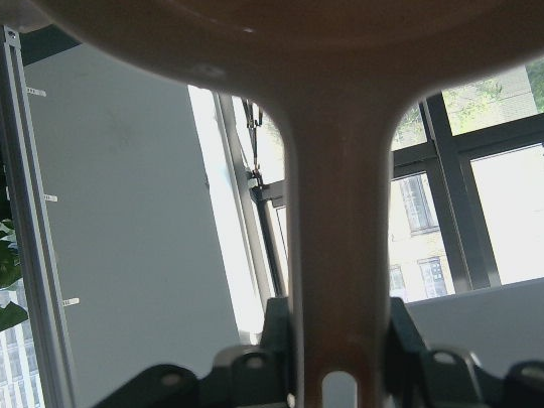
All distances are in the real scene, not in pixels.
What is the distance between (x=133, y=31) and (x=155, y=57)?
10mm

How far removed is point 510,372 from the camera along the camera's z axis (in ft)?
0.34

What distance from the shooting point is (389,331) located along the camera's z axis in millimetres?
128

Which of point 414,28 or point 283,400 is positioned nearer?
point 283,400

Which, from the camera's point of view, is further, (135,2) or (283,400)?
(135,2)

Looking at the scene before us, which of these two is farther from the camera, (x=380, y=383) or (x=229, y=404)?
(x=380, y=383)

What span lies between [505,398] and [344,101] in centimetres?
8.7

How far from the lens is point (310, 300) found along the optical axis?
0.448 feet

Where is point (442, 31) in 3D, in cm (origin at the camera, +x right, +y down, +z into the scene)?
(5.3, -5.4, 14.5)

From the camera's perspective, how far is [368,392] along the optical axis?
0.446ft

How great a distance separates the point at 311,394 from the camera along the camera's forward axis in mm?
136

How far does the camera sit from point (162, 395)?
0.322 feet

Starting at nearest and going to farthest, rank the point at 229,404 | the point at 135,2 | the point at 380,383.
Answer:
the point at 229,404, the point at 380,383, the point at 135,2

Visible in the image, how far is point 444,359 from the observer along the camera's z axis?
107 millimetres

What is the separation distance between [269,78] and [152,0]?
0.148 feet

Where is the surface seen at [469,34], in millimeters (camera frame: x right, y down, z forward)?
(61, -52, 144)

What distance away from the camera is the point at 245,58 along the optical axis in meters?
0.15

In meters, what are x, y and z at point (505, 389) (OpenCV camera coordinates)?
(0.051, 0.041, 0.100)

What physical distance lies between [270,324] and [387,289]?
0.119 feet

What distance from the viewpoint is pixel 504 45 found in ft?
0.46

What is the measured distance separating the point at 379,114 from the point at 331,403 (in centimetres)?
16.0

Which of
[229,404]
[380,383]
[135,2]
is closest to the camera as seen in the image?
[229,404]

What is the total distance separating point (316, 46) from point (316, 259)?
0.07m
